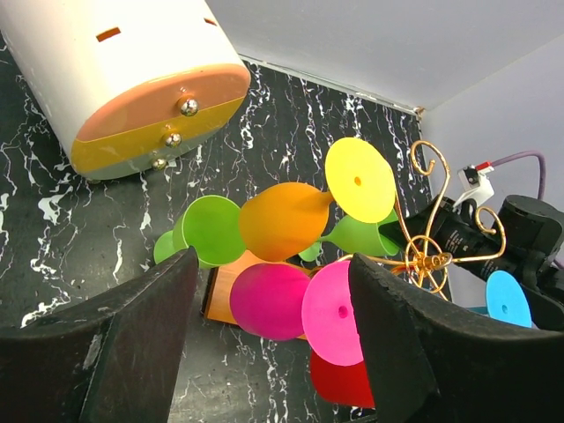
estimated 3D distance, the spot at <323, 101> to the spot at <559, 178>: 51.8cm
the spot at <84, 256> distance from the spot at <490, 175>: 87.1cm
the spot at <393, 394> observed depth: 9.1cm
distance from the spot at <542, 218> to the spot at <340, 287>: 29.2cm
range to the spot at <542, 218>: 38.8cm
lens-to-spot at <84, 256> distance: 46.6cm
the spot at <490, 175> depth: 82.6cm
